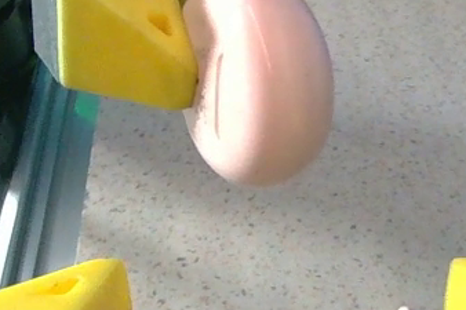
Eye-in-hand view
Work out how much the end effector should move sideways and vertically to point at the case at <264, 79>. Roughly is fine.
left 0cm, then up 3cm
